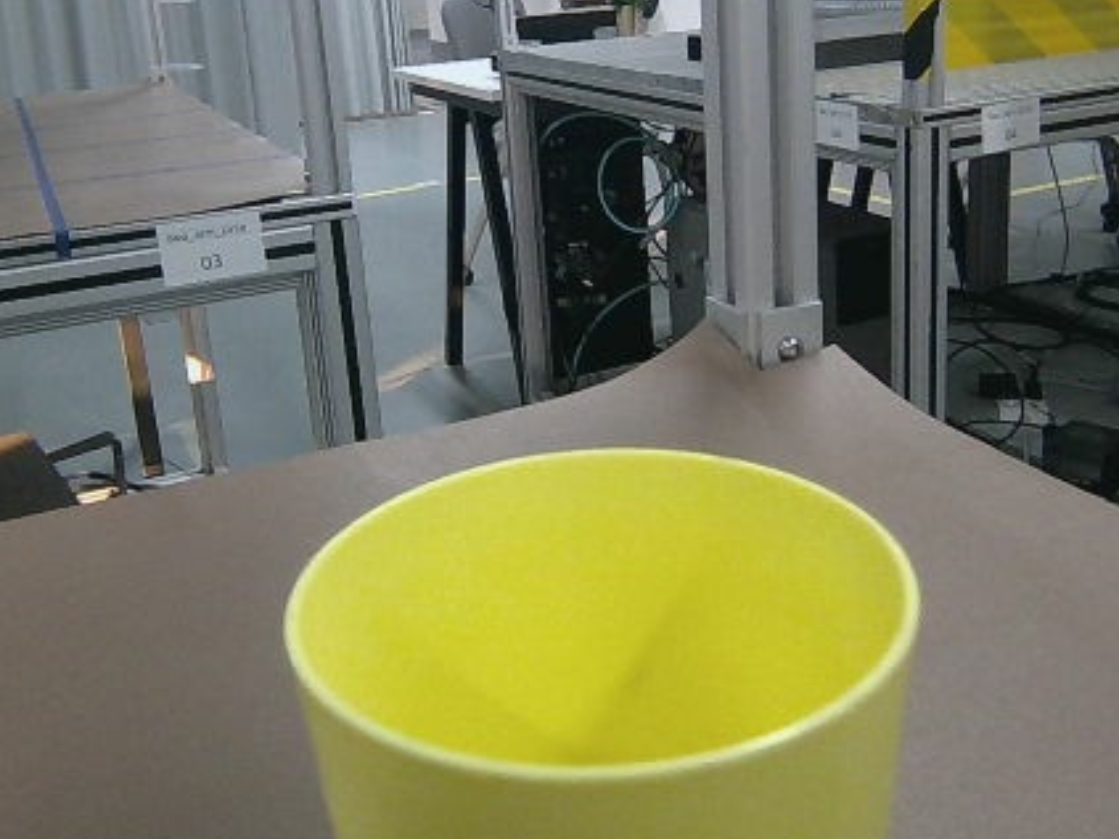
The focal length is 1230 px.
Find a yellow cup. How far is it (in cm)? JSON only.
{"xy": [604, 689], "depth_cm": 19.9}
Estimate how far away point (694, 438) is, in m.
0.45
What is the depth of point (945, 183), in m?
1.28
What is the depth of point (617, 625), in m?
0.20
